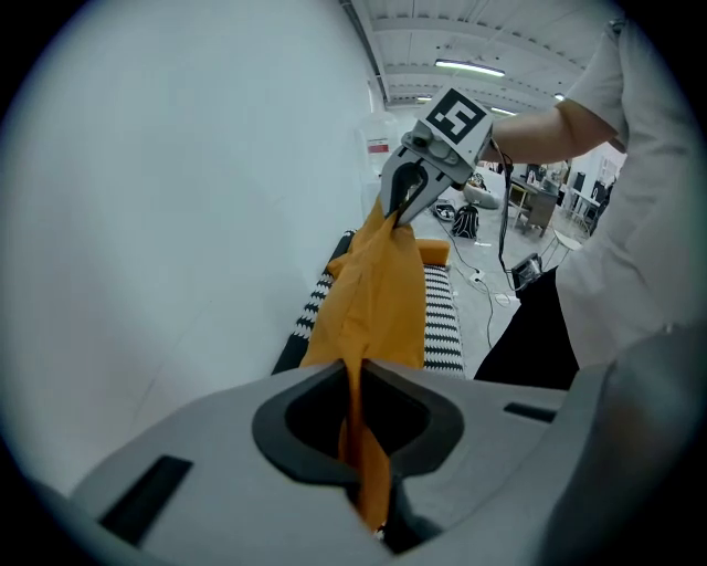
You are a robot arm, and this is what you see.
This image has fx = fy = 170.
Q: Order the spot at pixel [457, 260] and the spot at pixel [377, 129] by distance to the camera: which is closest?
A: The nearer one is the spot at pixel [377, 129].
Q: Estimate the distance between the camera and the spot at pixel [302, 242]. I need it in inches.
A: 23.4 in, roughly.
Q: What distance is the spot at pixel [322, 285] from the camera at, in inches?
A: Its depth is about 27.4 in.
